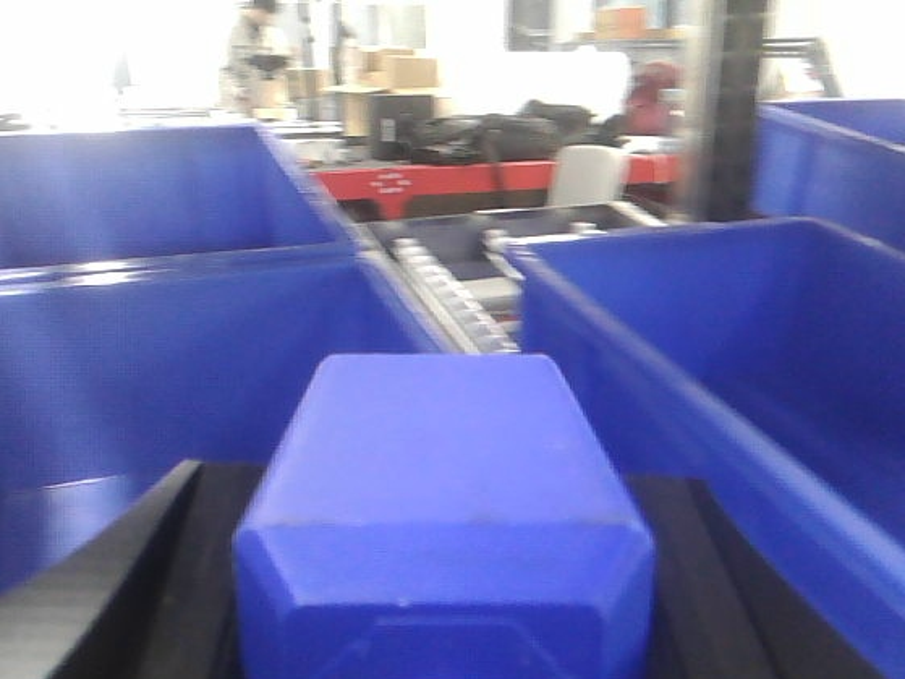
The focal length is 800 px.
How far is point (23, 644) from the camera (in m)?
0.070
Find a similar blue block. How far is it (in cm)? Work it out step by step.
Location: (444, 543)
Endpoints: (237, 567), (651, 567)
Span in pixels = 651 − 237 = 414 px
Physical span ≈ 4.2 cm
Distance from the camera = focal length × physical span ÷ span in pixels = 800 × 4.2 ÷ 414 = 8.1 cm
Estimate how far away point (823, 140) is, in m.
1.148
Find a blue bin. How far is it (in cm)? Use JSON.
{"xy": [771, 360], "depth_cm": 84.5}
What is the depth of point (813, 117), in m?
1.296
